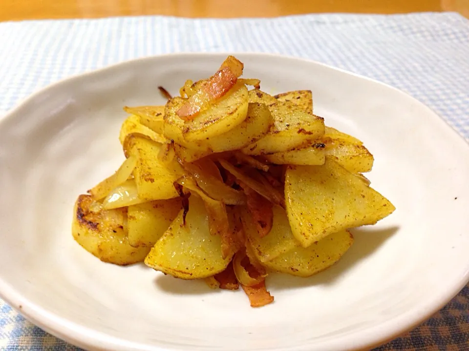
Could you tell me how far apart the bacon strip at column 208, row 93 and the potato pile at column 231, row 187 really are?
(1) 4.0cm
(2) 2.3cm
(1) 4.0cm

Edge to edge, how wide is the bacon strip at column 208, row 93?
0.8cm.

Checking: how far is the potato pile from my camera right now?
(1) 46.4cm
(2) 25.7cm
(2) 25.7cm

Edge to edge, how wide is the potato pile?
(1) 11.6cm
(2) 6.9cm
(3) 4.1cm
(4) 19.6cm
(1) 11.6cm

Range to the bacon strip at column 208, row 93?
(1) 24.8cm
(2) 37.4cm
(1) 24.8cm

Estimate the camera's range to the sliced potato at column 330, row 201.
(1) 24.7cm
(2) 17.5cm
(1) 24.7cm

